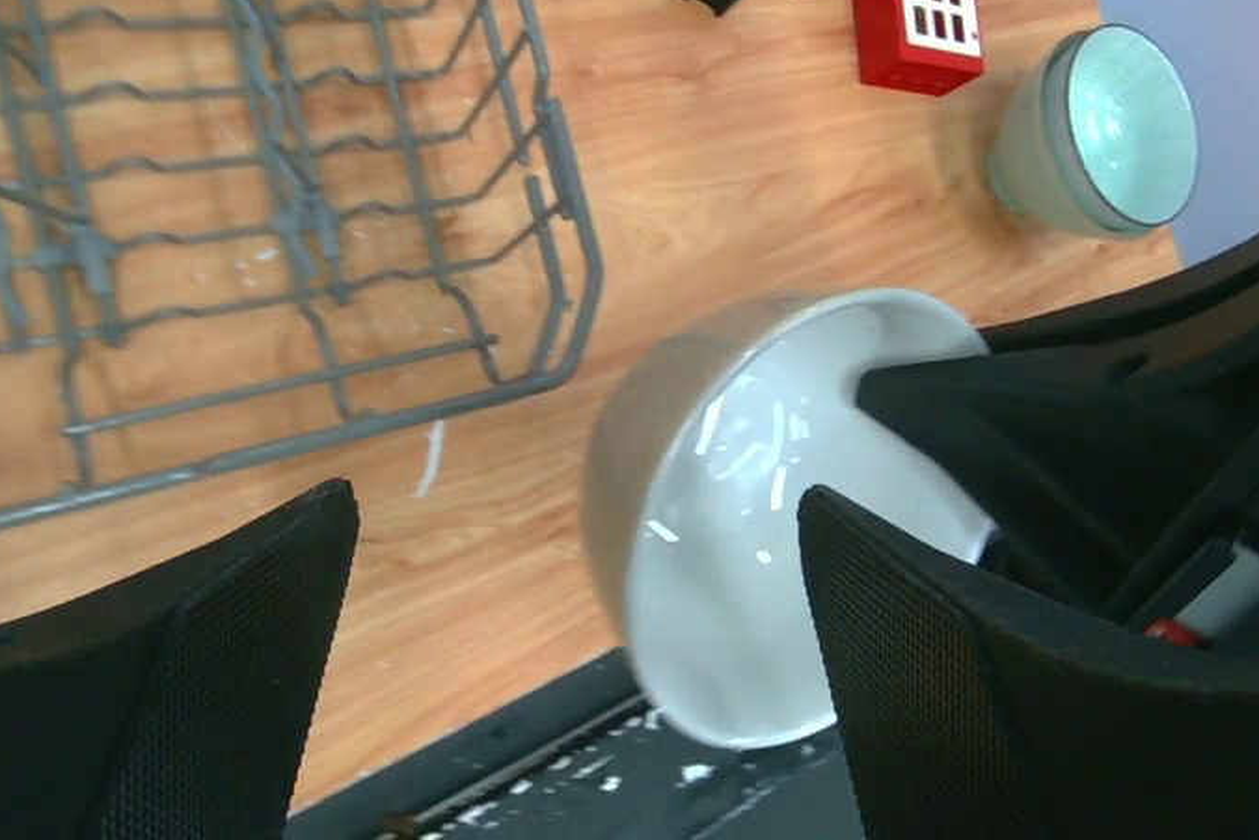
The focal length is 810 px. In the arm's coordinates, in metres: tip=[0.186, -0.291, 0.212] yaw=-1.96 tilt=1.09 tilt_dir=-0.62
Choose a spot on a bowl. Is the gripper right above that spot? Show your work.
Bowl: pixel (734, 425)
Going straight down, the gripper lands at: (378, 515)
Offset right in the picture ~ 0.071 m
Offset up in the picture ~ 0.025 m
Picture right, in the arm's axes = (cos(yaw), sin(yaw)) = (cos(-1.96), sin(-1.96)) = (-0.379, -0.925)
Picture up, in the arm's axes = (-sin(yaw), cos(yaw)) = (0.925, -0.379)
Move = offset right * picture right + offset up * picture up = 0.071 * (-0.379, -0.925) + 0.025 * (0.925, -0.379) = (-0.004, -0.075) m
New position = tip + move = (0.186, -0.291) + (-0.004, -0.075) = (0.182, -0.366) m
Length of the move = sqrt((-0.004)**2 + (-0.075)**2) = 0.075 m
Lined up (within 0.02 m)? 0.075 >= 0.02, so no
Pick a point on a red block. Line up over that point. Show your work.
Red block: pixel (915, 6)
Going straight down, the gripper lands at: (378, 515)
Offset right in the picture ~ 0.264 m
Offset up in the picture ~ 0.282 m
Picture right, in the arm's axes = (cos(yaw), sin(yaw)) = (cos(-1.96), sin(-1.96)) = (-0.379, -0.925)
Picture up, in the arm's axes = (-sin(yaw), cos(yaw)) = (0.925, -0.379)
Move = offset right * picture right + offset up * picture up = 0.264 * (-0.379, -0.925) + 0.282 * (0.925, -0.379) = (0.161, -0.351) m
New position = tip + move = (0.186, -0.291) + (0.161, -0.351) = (0.347, -0.642) m
Length of the move = sqrt(0.161**2 + (-0.351)**2) = 0.386 m
Lined up already (within 0.02 m)? 0.386 >= 0.02, so no
